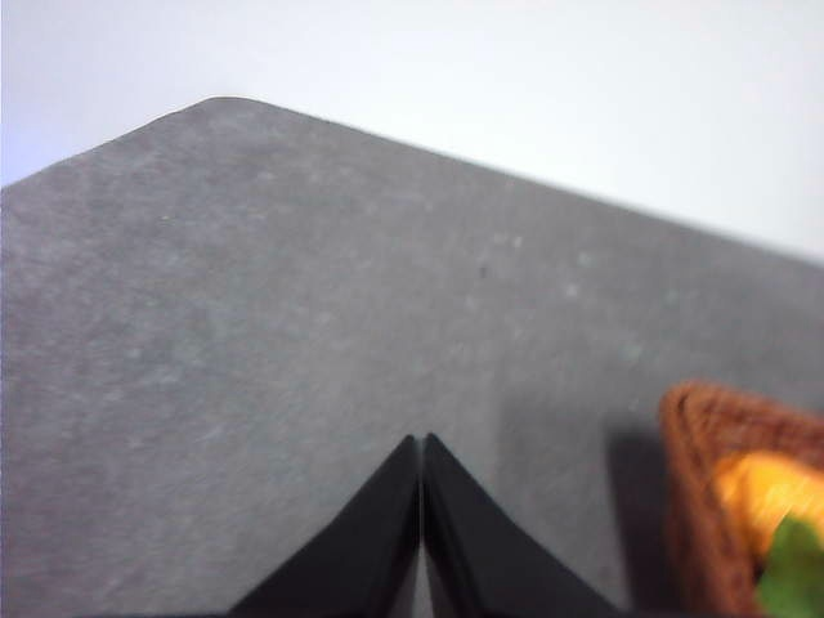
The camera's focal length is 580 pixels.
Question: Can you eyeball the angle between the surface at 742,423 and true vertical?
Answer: 15 deg.

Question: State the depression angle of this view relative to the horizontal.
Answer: 32 deg.

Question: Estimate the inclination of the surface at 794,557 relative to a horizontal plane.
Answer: 73 deg.

